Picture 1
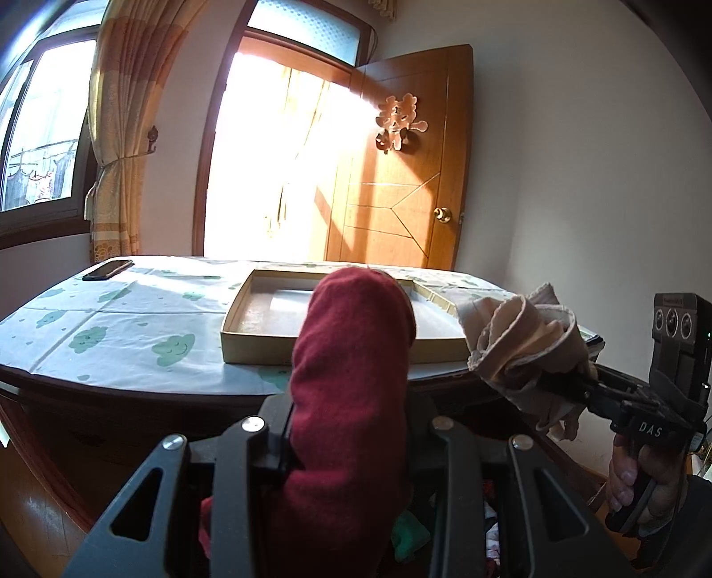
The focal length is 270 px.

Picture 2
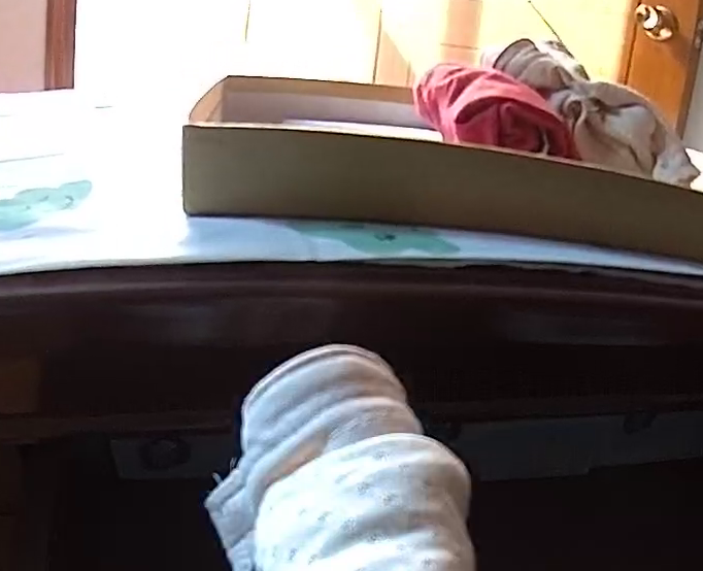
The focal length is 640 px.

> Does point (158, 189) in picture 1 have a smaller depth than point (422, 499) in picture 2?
no
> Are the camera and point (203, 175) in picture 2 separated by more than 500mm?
no
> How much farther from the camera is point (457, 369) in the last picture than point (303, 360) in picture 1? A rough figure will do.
97mm
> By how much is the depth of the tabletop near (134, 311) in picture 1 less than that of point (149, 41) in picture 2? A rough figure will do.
975mm
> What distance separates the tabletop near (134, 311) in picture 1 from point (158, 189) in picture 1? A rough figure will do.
roughly 938mm
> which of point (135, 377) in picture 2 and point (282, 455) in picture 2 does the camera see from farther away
point (135, 377) in picture 2
